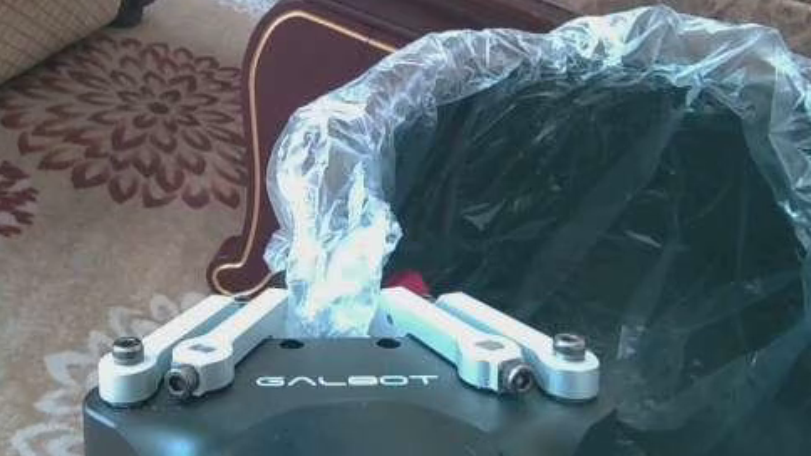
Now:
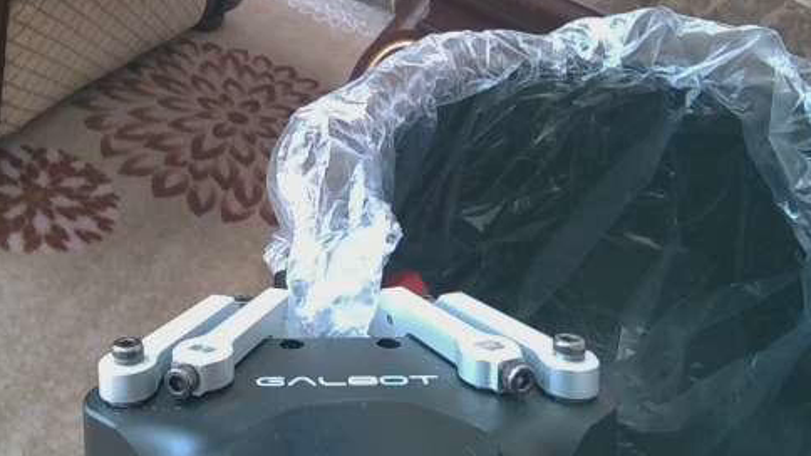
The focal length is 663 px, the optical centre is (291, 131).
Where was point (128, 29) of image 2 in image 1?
[38, 26]
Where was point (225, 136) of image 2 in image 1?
[146, 126]
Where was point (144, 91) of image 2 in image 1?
[62, 88]
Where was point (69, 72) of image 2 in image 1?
out of view
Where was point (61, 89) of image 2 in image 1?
out of view
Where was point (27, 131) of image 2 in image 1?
out of view
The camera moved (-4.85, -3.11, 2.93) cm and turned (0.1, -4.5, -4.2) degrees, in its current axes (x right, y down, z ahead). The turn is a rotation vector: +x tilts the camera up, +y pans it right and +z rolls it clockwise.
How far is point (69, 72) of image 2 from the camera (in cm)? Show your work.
Match in image 1: out of view, so can't triangulate
Depth ≈ 97.0 cm
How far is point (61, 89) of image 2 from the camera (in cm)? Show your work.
Match in image 1: out of view, so can't triangulate
Depth ≈ 97.0 cm
